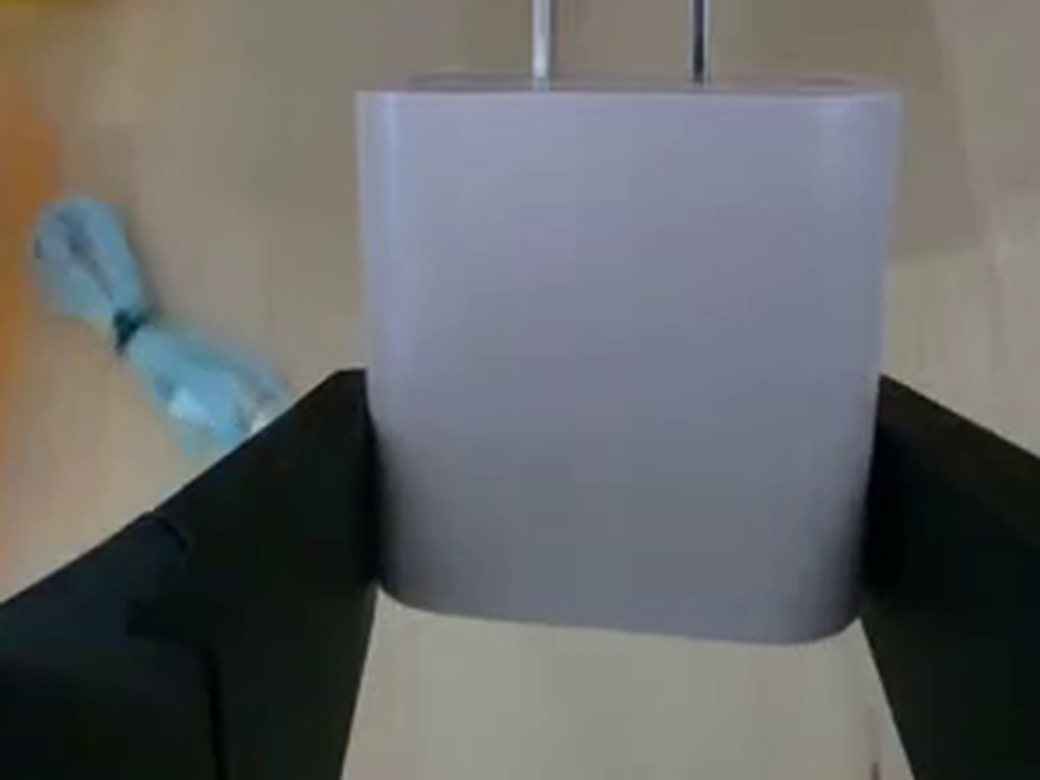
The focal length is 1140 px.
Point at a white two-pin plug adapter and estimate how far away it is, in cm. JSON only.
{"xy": [628, 358], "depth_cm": 8.8}
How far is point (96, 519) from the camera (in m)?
0.301
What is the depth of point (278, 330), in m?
0.309
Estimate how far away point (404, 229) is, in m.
0.089
